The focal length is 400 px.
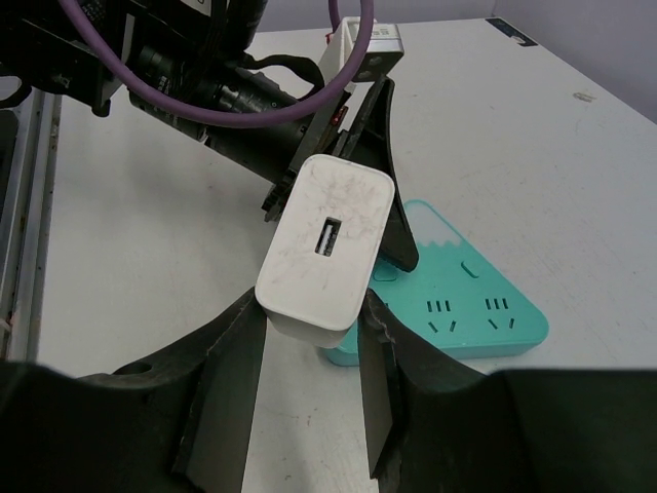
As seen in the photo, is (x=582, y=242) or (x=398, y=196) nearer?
(x=398, y=196)

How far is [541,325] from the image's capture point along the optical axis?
0.270 meters

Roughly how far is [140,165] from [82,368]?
0.671 feet

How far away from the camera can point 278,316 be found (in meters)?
0.119

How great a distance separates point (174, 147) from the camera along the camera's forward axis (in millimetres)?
407

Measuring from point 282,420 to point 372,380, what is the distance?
6.82 inches

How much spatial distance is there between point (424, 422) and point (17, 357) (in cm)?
30.0

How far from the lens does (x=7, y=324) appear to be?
0.273 m

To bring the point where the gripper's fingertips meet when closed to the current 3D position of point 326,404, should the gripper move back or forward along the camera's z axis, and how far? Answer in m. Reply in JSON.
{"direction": "forward", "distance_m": 0.106}

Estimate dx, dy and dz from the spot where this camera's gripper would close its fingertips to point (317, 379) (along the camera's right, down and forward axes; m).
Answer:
(-0.001, 0.067, 0.116)

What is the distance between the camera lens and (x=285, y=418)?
0.812 ft

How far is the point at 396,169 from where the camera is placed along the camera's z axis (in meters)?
0.413

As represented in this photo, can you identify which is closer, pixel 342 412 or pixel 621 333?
pixel 342 412

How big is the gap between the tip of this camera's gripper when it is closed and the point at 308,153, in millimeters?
116

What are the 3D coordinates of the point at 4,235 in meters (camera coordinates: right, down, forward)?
(-0.256, -0.013, 0.313)

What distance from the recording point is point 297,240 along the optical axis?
12.1cm

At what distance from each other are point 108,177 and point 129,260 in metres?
0.108

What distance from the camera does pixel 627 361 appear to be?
293 mm

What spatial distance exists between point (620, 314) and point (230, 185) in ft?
1.150

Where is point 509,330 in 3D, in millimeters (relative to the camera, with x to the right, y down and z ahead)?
(120, 52, 266)

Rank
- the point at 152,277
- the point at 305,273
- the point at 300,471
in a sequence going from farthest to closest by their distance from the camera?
1. the point at 152,277
2. the point at 300,471
3. the point at 305,273

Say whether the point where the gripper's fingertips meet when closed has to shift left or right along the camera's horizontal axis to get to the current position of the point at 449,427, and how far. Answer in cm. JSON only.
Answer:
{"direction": "right", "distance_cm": 2.1}

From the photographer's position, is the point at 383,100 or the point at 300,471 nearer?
the point at 300,471

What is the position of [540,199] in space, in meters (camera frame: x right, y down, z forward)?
(0.213, -0.053, 0.401)

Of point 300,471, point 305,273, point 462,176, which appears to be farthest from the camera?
point 462,176

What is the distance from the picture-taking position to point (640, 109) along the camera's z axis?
557 millimetres

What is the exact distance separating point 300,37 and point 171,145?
30.9 centimetres
